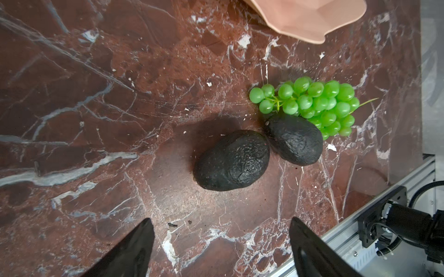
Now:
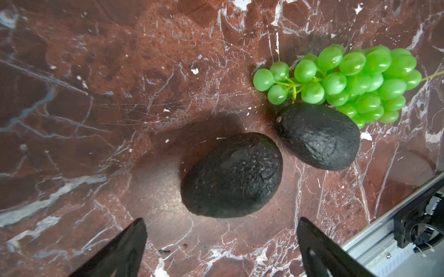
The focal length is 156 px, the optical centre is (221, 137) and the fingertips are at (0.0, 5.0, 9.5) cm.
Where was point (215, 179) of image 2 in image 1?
[223, 156]
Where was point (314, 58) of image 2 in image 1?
[291, 84]
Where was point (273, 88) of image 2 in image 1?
[263, 102]
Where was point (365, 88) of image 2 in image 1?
[324, 106]
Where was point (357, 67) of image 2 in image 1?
[318, 92]
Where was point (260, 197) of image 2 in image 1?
[254, 171]
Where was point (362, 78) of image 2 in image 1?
[322, 99]
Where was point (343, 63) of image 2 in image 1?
[309, 88]
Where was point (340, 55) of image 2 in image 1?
[308, 83]
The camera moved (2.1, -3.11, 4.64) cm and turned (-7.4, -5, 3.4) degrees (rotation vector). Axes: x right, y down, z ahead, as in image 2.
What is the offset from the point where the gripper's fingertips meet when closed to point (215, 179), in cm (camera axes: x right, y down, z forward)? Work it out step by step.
Same point in image 1: (223, 156)
Lens distortion: small
Corrected for the turn = (223, 156) rotated by (7.4, 5, -3.4) degrees = (237, 135)
Shift in y = 135 - 179 = -44 px
Pixels from centre = 135 - 137 = -2 px
Depth = (focal length * move down - pixels from centre * move ahead) / shift = (156 * (-3.11) - (-2) * 4.64) / (-44) = (-485.16 - (-9.28)) / (-44) = -475.88 / (-44) = 10.8 cm
Right of the camera ~ -0.4 cm
Down from the camera ~ 2.7 cm
From the fingertips = (right, down, depth) - fingertips = (-0.4, 2.7, 10.8) - (0.0, 5.0, 9.5) = (-0.4, -2.3, 1.3) cm
If I closed now, would that point be between the fingertips? no
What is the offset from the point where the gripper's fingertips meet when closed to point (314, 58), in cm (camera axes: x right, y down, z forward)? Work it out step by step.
Same point in image 1: (291, 84)
Lens distortion: small
Corrected for the turn = (291, 84) rotated by (7.4, 5, -3.4) degrees = (309, 52)
Shift in y = 52 - 58 = -6 px, too small to triangulate
Depth ~ 14.7 cm
Right of the camera ~ 8.8 cm
Down from the camera ~ -7.0 cm
From the fingertips = (right, down, depth) - fingertips = (8.8, -7.0, 14.7) - (0.0, 5.0, 9.5) = (8.8, -12.0, 5.2) cm
If I closed now, would that point be between the fingertips? no
